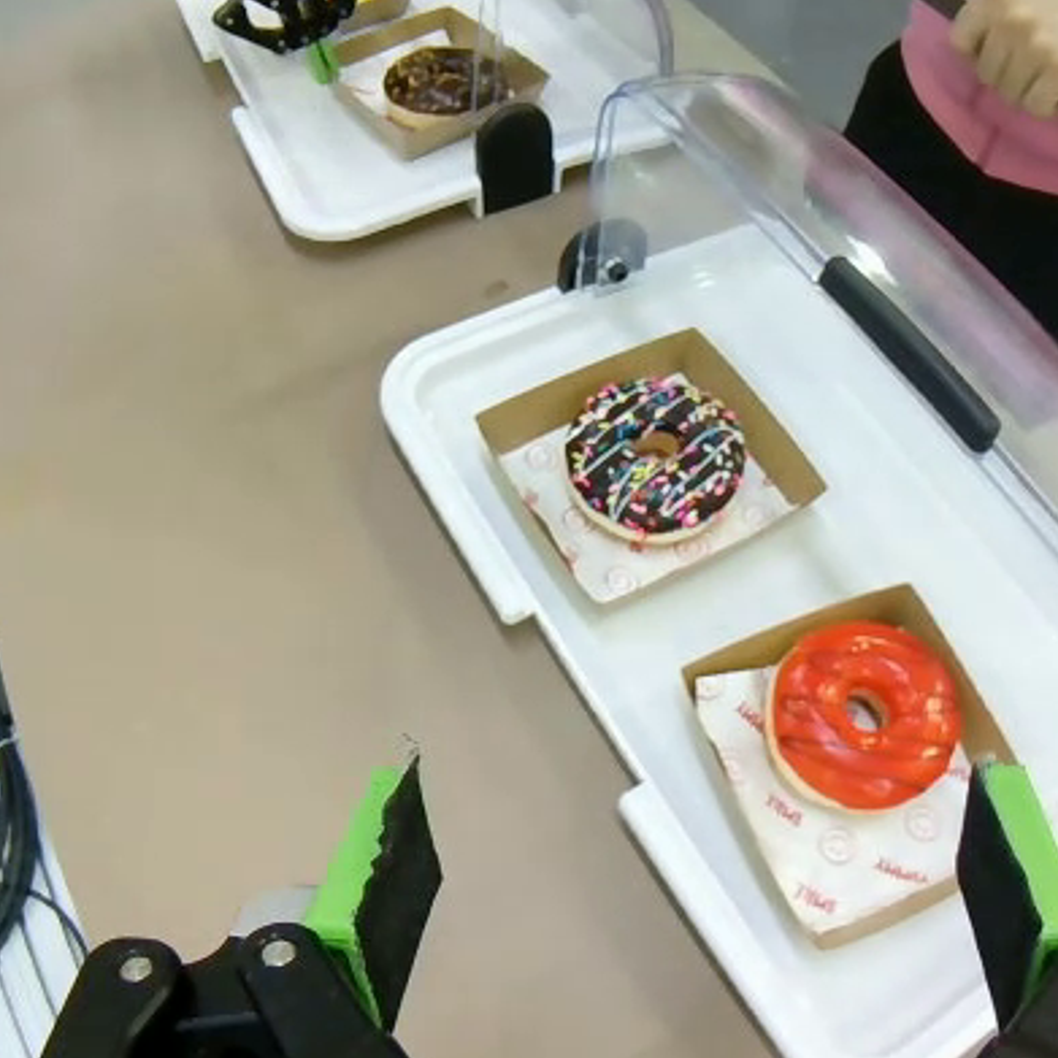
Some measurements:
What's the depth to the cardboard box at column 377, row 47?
715 millimeters

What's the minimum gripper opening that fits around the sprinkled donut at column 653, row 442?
91 millimeters

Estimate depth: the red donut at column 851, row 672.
448 millimeters

